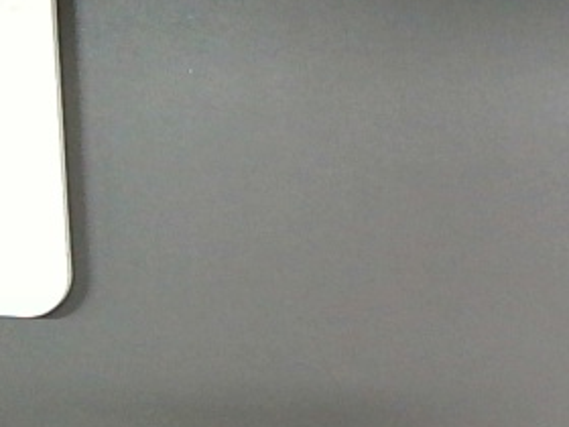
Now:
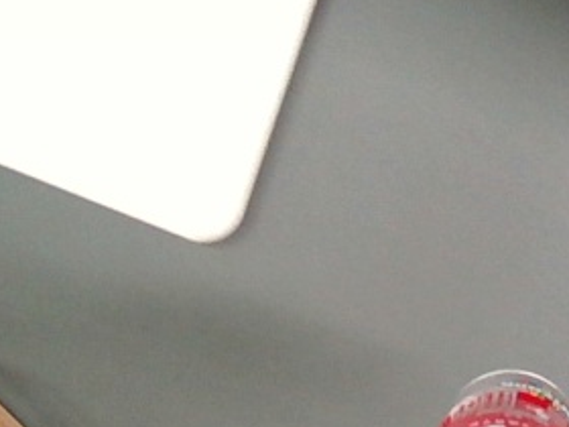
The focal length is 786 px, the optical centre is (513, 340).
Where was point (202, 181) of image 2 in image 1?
[26, 257]
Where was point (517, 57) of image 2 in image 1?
[283, 9]
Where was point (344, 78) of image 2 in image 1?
[121, 99]
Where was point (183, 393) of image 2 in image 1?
out of view
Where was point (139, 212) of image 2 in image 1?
out of view
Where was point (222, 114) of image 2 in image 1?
[20, 182]
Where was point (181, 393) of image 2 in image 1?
out of view
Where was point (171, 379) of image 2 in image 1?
out of view
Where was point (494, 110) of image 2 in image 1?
[282, 73]
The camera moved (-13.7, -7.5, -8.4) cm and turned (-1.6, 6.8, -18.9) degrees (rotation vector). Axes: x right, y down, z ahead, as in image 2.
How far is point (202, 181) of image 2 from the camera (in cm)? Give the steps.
Match in image 1: (26, 257)
Lens distortion: small
Without the rotation = (26, 257) rotated by (1.6, -6.8, 18.9) degrees = (-52, 44)
Disparity in x = -52 − 202 = -254 px
Pixels from centre = -52 − 513 = -565 px
Depth = (focal length × move right − pixels from centre × move ahead) ÷ disparity = (786 × (-13.7) − (-565) × (-8.4)) ÷ (-254) = (-10768.2 − 4746) ÷ (-254) = -15514.2 ÷ (-254) = 61.1 cm
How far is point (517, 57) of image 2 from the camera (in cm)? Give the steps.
Match in image 1: (283, 9)
Lens distortion: small
Without the rotation = (283, 9) rotated by (1.6, -6.8, 18.9) degrees = (307, -104)
Disparity in x = 307 − 517 = -210 px
Pixels from centre = 307 − 513 = -206 px
Depth = (focal length × move right − pixels from centre × move ahead) ÷ disparity = (786 × (-13.7) − (-206) × (-8.4)) ÷ (-210) = (-10768.2 − 1730.4) ÷ (-210) = -12498.6 ÷ (-210) = 59.5 cm
